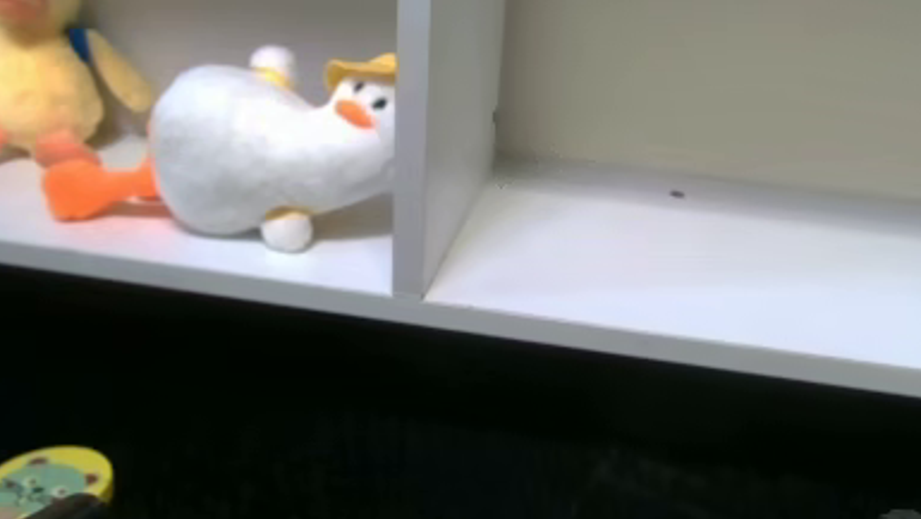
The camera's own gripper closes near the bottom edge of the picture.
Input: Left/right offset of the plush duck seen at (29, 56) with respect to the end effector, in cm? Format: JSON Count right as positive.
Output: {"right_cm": -25.4}
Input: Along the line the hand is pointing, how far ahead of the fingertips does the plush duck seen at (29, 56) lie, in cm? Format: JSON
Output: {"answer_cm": 34.5}
